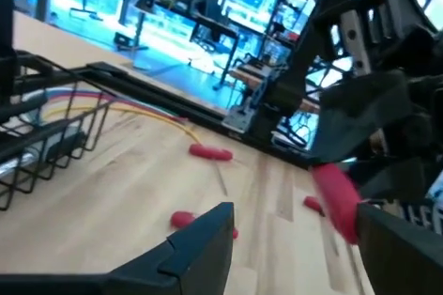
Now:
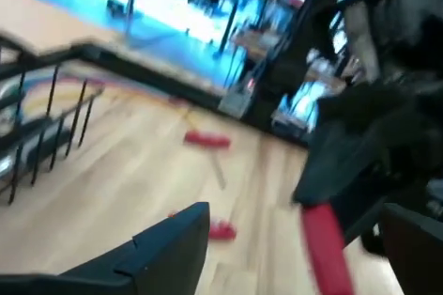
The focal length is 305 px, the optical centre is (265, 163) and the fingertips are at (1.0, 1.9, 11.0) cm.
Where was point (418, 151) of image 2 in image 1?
[410, 130]
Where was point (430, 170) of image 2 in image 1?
[423, 147]
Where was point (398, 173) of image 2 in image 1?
[394, 156]
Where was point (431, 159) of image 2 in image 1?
[422, 138]
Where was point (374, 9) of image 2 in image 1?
[365, 17]
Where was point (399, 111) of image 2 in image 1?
[394, 90]
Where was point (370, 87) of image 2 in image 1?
[367, 76]
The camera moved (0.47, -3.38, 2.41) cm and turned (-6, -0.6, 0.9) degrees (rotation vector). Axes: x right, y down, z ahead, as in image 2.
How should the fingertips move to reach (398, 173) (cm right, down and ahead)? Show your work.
In image 1: (394, 156)
Lens distortion: small
Without the rotation = (394, 156) rotated by (6, 0.6, -0.9) degrees = (398, 122)
Shift in y = 122 - 173 = -51 px
Pixels from centre = 122 - 163 = -41 px
Depth = (focal length * move down - pixels from centre * move ahead) / shift = (305 * (-3.38) - (-41) * 2.41) / (-51) = (-1030.9 - (-98.81)) / (-51) = -932.09 / (-51) = 18.3 cm
Right of the camera = (x - centre x) * depth / focal length = (398 - 265) * 18.3 / 305 = 8.0 cm
Down from the camera = (y - centre y) * depth / focal length = (173 - 163) * 18.3 / 305 = 0.6 cm
Offset = (right, down, depth) - fingertips = (8.0, 0.6, 18.3) - (1.0, 1.9, 11.0) = (7.0, -1.3, 7.3) cm
Is that point where the fingertips would close? no
